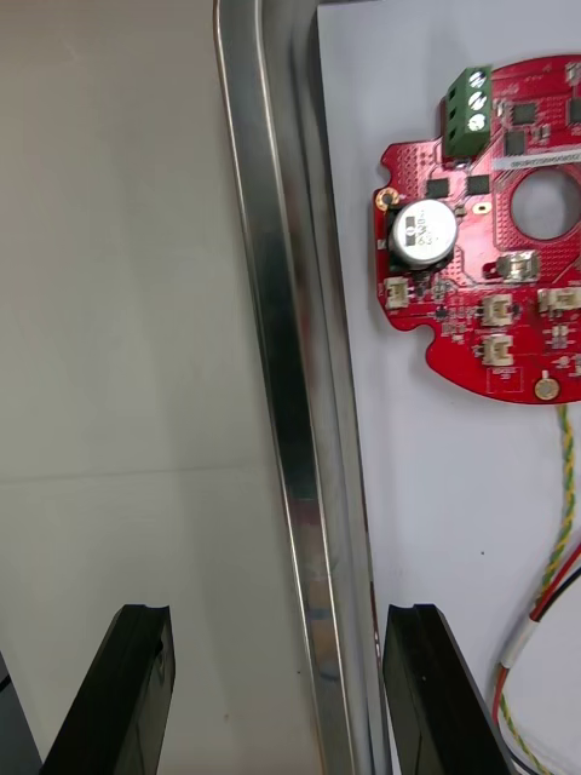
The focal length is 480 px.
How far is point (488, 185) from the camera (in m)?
0.128
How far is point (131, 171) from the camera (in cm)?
14.8
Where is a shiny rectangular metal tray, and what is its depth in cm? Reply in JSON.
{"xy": [285, 363], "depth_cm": 12.6}
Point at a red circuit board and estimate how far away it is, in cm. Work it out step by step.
Pixel: (478, 274)
Edges: (476, 67), (476, 394)
Size in the image = 394 - 67 = 327 px
Real size: about 8.2 cm
Depth = focal length * real size / size in the image = 480 * 8.2 / 327 = 12.0 cm
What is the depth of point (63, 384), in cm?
17.4
